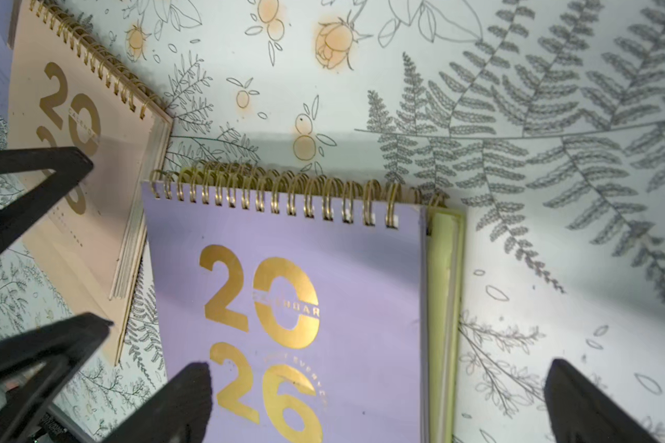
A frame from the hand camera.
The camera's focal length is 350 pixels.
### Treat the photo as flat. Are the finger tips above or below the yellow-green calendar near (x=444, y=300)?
Below

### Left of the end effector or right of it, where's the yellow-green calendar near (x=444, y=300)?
Right

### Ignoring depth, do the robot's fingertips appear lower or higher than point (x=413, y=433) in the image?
Higher

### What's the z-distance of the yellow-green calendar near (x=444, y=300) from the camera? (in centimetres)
12.2cm

